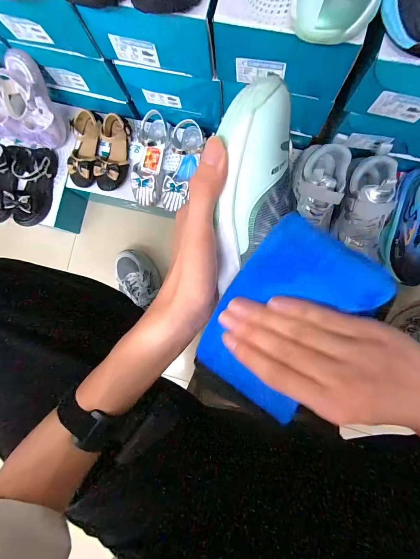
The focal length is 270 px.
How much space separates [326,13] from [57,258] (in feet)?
2.54

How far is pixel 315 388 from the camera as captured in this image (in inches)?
7.64

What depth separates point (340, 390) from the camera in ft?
0.60

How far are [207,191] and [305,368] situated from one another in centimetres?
14.2

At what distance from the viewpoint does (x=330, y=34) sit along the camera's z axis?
325 mm

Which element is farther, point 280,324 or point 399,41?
point 399,41

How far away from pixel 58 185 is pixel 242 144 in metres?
0.70

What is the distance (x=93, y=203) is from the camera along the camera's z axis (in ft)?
2.53

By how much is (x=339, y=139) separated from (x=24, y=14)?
592 millimetres

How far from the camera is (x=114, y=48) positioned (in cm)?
47.0

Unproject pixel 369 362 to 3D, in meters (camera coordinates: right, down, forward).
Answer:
(0.105, 0.055, 0.179)

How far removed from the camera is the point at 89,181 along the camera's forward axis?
0.67 m

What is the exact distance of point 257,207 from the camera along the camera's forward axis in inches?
7.86

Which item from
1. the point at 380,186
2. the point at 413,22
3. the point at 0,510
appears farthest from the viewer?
the point at 380,186

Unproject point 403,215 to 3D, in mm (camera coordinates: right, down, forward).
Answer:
(409, -135, 572)

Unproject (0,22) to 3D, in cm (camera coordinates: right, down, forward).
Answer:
(-38.2, -47.0, 49.1)

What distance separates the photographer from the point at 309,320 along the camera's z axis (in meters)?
0.19

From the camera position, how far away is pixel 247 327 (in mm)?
206

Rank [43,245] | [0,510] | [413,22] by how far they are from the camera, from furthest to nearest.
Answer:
[43,245] > [413,22] > [0,510]

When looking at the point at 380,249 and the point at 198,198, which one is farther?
the point at 380,249

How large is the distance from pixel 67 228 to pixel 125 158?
27.1cm

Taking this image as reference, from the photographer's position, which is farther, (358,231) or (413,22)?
(358,231)

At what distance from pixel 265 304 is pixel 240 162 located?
102mm
